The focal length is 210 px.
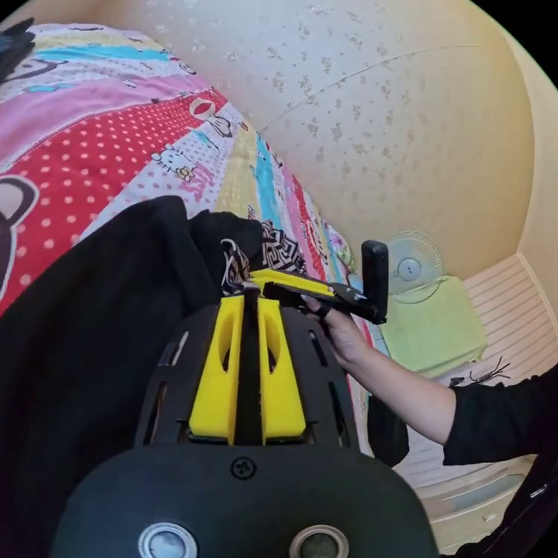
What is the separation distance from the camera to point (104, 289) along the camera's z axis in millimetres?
120

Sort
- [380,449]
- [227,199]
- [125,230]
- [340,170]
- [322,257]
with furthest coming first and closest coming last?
[340,170] > [322,257] > [380,449] > [227,199] > [125,230]

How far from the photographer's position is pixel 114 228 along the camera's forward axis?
0.138 meters

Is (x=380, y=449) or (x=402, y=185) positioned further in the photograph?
(x=402, y=185)

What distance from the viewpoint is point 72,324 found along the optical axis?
0.091 metres

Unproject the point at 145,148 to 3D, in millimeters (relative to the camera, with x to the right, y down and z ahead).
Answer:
(-182, -196, 233)

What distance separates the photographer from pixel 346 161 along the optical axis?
120.8 centimetres

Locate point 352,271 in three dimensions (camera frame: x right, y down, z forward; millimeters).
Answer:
(562, -67, 1580)

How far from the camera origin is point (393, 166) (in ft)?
4.063

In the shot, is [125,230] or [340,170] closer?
[125,230]

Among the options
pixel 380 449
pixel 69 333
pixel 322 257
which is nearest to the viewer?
pixel 69 333

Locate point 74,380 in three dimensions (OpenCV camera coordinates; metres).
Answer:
(-0.122, 0.058, 0.077)

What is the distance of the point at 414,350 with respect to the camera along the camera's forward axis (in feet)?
6.388

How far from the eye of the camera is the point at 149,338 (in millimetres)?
136

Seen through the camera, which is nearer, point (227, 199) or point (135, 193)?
point (135, 193)

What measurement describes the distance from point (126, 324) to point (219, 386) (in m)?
0.107

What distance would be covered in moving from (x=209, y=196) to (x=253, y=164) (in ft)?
1.436

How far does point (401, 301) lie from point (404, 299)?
4.7 cm

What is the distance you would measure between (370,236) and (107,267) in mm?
1827

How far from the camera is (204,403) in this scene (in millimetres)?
61

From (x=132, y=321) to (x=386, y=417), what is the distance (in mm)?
877

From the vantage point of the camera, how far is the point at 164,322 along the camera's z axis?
150 mm

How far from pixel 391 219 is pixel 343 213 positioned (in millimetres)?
450
